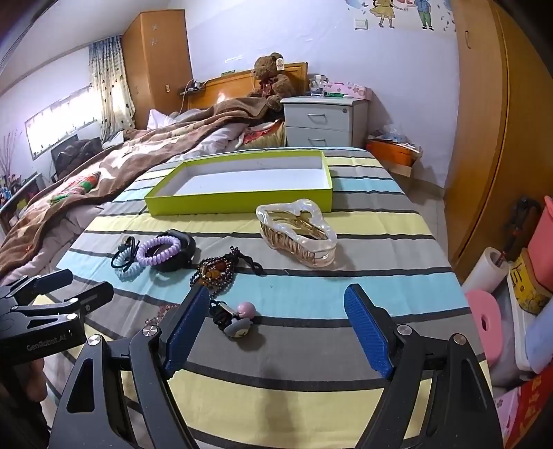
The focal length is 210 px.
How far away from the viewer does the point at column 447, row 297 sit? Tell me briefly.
I'd say 0.143 meters.
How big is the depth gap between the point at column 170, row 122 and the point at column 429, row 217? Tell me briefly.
The point at column 170, row 122 is farther by 0.512 meters.
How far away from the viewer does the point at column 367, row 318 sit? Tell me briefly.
I'd estimate 0.081 meters.
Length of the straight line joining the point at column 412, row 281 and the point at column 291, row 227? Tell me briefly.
Just about 0.134 meters.
